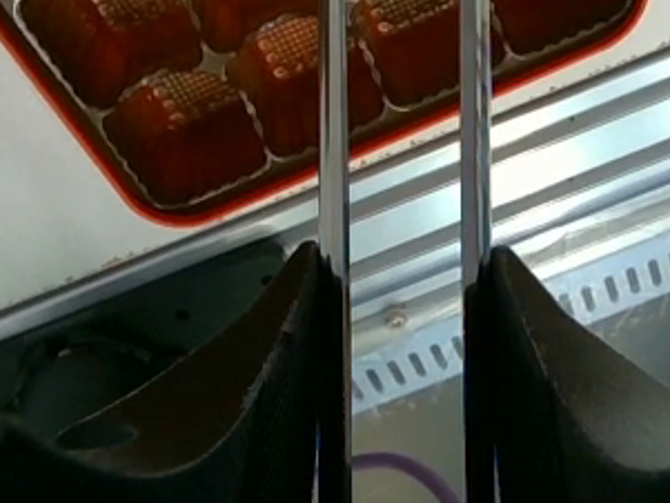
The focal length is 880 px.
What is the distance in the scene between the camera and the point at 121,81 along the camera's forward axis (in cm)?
27.9

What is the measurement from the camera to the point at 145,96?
0.29 m

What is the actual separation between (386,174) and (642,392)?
11.05 inches

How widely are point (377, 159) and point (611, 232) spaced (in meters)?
0.12

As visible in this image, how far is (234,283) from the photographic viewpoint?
385 mm

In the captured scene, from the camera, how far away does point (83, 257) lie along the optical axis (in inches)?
14.77

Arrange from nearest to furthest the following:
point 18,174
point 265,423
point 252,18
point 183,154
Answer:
1. point 265,423
2. point 252,18
3. point 183,154
4. point 18,174

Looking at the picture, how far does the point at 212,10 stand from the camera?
0.27m

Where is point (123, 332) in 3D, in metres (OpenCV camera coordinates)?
(-0.090, 0.034, 0.391)

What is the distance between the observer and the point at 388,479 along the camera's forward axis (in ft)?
1.55

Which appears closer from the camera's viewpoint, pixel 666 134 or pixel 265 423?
pixel 265 423

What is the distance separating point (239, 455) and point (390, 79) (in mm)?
228

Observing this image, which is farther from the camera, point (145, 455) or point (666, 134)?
point (666, 134)

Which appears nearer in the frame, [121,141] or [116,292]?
[121,141]

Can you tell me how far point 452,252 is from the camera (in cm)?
39.0

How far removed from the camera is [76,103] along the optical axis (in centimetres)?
27.1

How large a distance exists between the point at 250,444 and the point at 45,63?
218 millimetres

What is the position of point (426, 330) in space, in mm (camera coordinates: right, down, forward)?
(43, 36, 411)

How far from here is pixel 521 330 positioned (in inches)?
4.02

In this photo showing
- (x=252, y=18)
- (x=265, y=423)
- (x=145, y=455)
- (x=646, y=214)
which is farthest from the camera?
(x=646, y=214)

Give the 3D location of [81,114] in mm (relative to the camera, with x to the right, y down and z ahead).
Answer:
(-77, -42, 272)

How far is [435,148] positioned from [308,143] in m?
0.08

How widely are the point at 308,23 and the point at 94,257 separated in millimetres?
147
